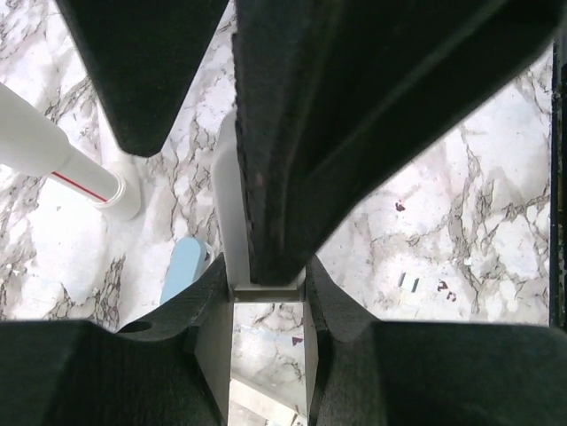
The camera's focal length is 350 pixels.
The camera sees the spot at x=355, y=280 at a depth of 0.306 m.
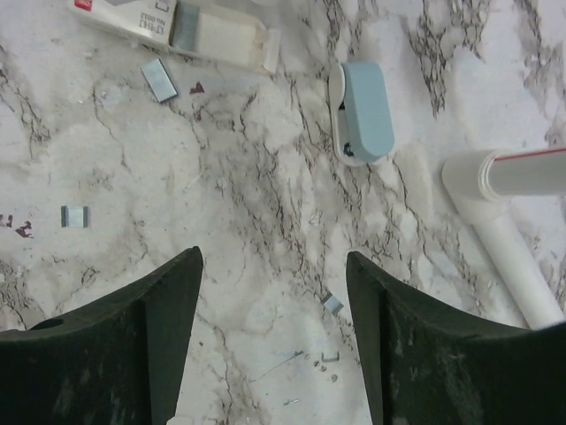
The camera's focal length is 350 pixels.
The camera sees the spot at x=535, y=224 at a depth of 0.281 m.
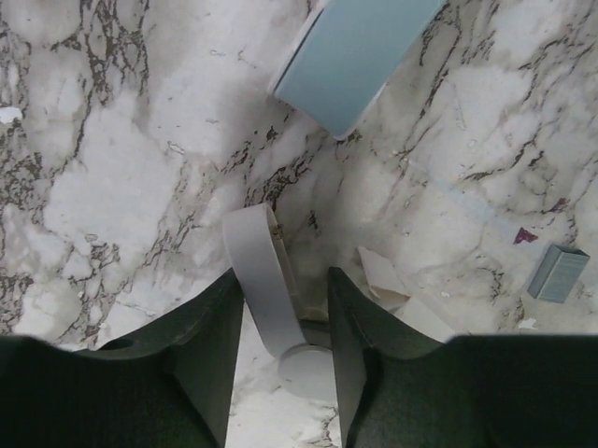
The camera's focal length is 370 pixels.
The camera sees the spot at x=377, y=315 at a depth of 0.093 m.
